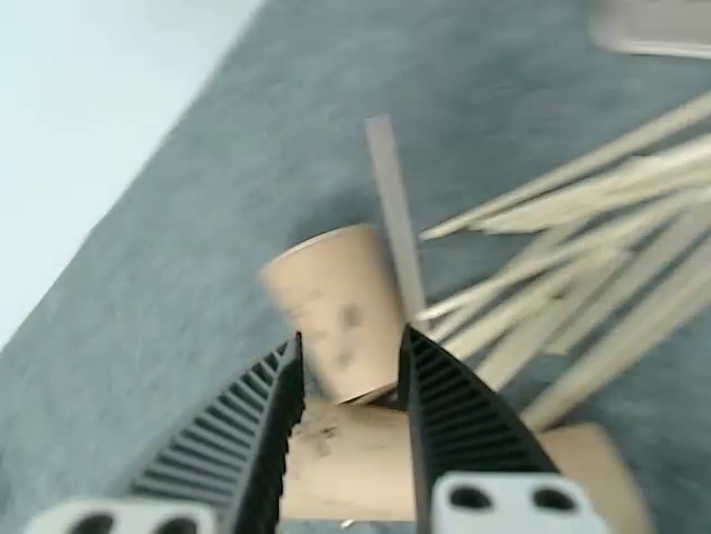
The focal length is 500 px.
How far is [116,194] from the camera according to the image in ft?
1.38

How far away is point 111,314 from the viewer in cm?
41.3

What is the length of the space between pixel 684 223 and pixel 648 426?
0.364 ft

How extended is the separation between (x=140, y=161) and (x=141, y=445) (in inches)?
8.84

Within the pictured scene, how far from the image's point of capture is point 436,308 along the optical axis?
0.32 m

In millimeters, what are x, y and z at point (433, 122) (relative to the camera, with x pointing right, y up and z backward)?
(53, 96, -336)

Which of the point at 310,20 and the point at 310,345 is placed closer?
the point at 310,345

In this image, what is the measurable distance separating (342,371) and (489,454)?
7.55 inches

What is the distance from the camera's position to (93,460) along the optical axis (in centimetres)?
39.9

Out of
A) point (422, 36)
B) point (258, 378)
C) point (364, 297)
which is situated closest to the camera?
point (258, 378)

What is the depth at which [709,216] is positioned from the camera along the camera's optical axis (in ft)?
0.89

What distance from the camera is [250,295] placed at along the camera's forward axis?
1.205 feet

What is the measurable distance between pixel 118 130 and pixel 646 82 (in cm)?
36.0

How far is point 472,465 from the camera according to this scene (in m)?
0.08

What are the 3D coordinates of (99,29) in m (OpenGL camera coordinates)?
(-0.166, 0.155, -0.328)

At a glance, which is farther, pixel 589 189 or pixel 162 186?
pixel 162 186

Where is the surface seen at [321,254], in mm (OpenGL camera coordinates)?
(-18, 7, -273)

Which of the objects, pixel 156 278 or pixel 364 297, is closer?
pixel 364 297

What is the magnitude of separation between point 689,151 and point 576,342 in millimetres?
120

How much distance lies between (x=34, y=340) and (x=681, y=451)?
48.6 centimetres

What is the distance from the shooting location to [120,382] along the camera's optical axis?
0.40 meters

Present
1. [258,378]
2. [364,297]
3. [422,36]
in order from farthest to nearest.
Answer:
[422,36]
[364,297]
[258,378]

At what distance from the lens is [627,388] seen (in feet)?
0.90
